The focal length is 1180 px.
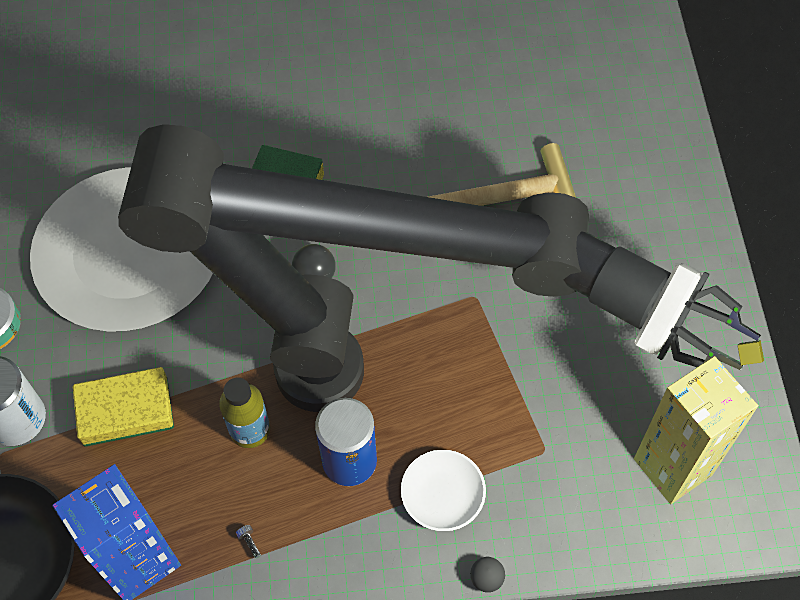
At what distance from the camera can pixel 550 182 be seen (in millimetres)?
1584

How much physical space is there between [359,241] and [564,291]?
287mm

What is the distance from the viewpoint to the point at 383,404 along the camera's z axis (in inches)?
57.56

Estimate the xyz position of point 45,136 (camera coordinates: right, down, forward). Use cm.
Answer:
(-49.9, -23.0, 165.9)

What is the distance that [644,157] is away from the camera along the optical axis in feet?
5.351

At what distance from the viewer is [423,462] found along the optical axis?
1.409m

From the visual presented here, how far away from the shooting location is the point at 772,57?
2.702 metres

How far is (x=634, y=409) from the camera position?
4.776 feet

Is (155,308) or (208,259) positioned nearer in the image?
(208,259)

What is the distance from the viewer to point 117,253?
1.564m

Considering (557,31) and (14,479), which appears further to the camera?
(557,31)

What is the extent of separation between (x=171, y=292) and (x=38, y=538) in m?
0.348

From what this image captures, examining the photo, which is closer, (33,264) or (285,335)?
(285,335)

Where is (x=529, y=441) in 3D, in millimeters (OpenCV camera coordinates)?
(158, 172, 1437)

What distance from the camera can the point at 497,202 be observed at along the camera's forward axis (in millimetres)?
1589

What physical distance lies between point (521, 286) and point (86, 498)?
1.781ft

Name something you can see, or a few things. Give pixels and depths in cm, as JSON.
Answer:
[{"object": "sponge", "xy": [122, 406], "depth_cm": 143.1}, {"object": "bottle", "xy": [244, 413], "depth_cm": 135.7}]

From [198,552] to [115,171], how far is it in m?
0.547
